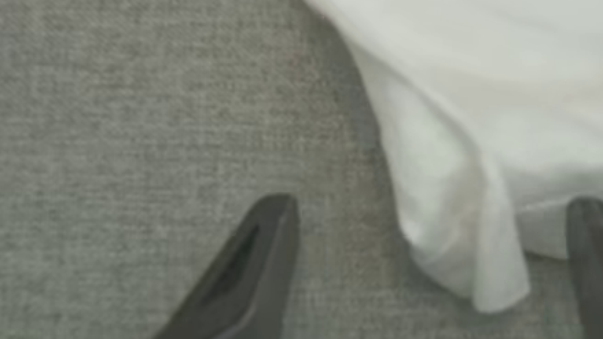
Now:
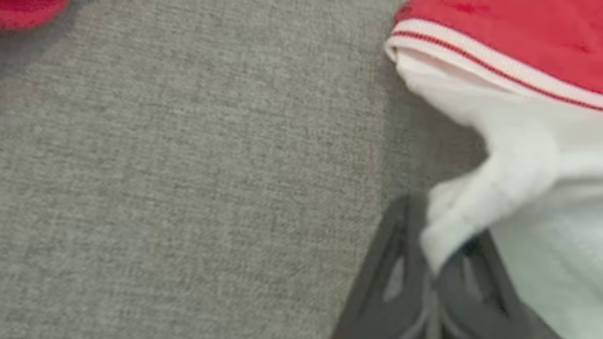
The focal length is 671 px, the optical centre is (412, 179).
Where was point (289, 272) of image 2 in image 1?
[125, 56]
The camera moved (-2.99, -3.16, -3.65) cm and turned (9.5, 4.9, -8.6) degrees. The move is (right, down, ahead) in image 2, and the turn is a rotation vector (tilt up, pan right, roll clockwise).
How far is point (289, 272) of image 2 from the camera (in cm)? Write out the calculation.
Same point in image 1: (125, 56)
Lens distortion: small
With the camera's turn undone = (125, 56) rotated by (-9.5, -4.9, 8.6) degrees = (76, 119)
Shift in x = 76 − 289 = -213 px
Pixels from centre = 76 − 412 = -336 px
Depth = (focal length × move right − pixels from centre × move ahead) ÷ shift = (671 × (-2.99) − (-336) × (-3.65)) ÷ (-213) = (-2006.29 − 1226.4) ÷ (-213) = -3232.69 ÷ (-213) = 15.2 cm
